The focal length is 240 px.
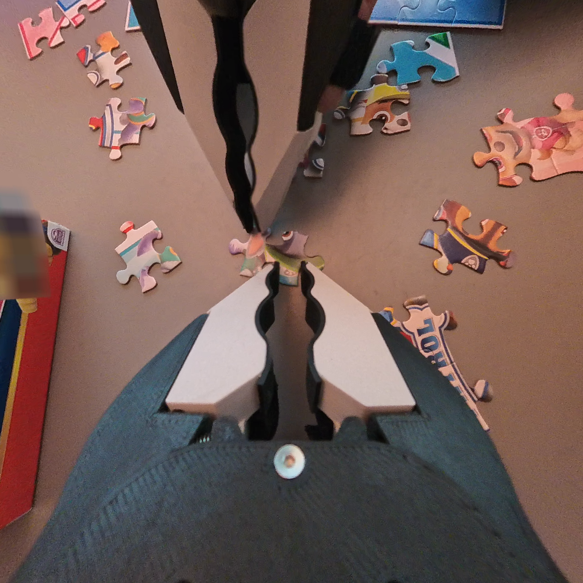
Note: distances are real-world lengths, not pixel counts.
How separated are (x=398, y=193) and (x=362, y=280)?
0.060 metres

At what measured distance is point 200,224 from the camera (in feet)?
0.544

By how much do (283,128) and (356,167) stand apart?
0.073m

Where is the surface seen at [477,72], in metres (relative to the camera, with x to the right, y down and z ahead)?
(0.122, -0.143, 0.160)

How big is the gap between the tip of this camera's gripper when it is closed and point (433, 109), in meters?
0.139

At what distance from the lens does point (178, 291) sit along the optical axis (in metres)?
0.160

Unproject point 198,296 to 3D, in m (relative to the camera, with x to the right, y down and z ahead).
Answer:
(-0.060, 0.003, 0.159)

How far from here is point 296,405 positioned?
5.60 inches

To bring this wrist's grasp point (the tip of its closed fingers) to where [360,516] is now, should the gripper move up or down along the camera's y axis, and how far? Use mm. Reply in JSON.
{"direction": "down", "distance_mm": 54}

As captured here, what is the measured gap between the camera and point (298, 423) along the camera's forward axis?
0.461 ft

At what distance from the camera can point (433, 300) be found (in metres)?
0.143

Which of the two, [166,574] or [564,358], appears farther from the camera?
[564,358]

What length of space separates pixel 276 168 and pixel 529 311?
0.515 ft

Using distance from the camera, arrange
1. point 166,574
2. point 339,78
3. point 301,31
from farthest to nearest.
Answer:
1. point 339,78
2. point 301,31
3. point 166,574

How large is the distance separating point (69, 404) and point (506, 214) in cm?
29.4

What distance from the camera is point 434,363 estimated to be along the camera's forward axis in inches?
5.41

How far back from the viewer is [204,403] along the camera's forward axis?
6.4cm

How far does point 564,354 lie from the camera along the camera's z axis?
13.1cm

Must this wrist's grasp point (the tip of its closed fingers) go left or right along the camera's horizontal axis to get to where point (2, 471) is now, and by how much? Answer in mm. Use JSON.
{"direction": "left", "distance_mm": 158}

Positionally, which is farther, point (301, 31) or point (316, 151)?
point (316, 151)

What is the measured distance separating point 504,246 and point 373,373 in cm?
13.3

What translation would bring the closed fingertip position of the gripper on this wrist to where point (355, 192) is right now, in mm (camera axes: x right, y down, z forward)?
(41, -48, 6)

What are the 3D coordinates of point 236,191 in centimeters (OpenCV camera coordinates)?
(-3.0, -5.5, 13.4)

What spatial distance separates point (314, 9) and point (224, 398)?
0.122m

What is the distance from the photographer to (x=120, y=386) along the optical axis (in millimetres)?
155

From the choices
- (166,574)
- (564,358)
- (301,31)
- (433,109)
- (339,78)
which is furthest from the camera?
(433,109)

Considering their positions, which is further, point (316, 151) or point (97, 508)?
point (316, 151)
